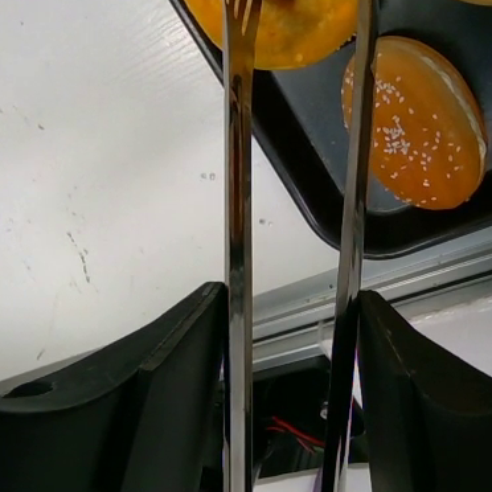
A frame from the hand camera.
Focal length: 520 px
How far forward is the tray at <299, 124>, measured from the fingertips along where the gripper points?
13.3 cm
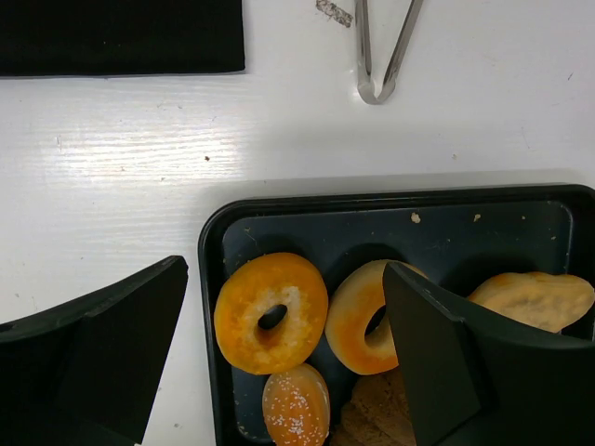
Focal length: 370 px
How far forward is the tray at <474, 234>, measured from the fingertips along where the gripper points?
11.5 cm
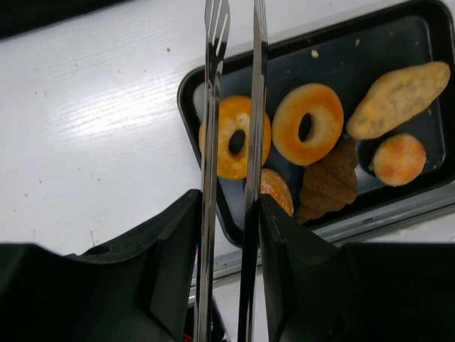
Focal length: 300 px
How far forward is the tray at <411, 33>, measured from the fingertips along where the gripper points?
27.9 cm
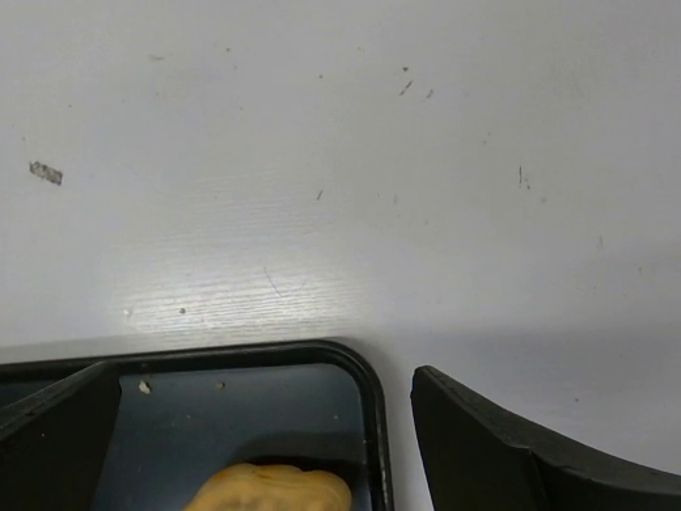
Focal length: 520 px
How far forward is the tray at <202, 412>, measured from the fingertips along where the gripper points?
8.7 cm
